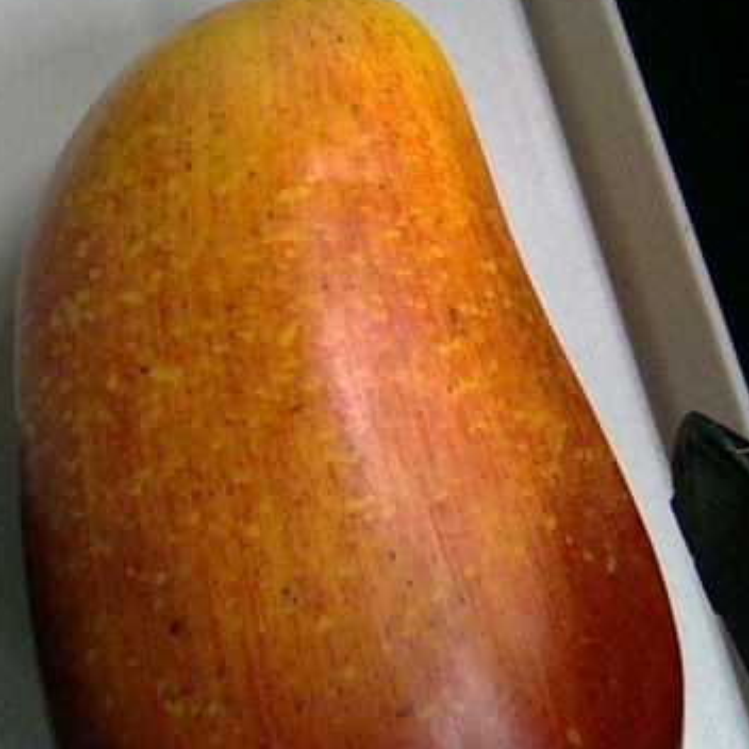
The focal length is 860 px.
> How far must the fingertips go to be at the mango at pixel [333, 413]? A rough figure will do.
~3 centimetres
